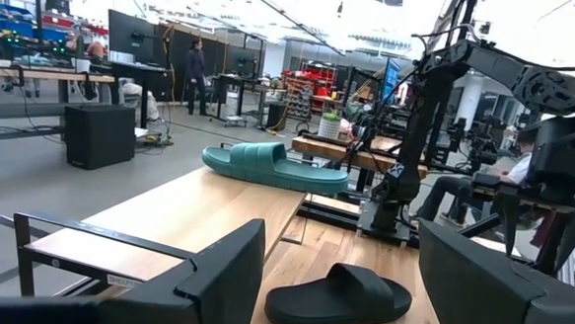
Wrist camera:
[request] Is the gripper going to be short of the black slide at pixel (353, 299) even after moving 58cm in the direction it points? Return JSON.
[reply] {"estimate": false}
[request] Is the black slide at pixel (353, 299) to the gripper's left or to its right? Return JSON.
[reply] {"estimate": "right"}
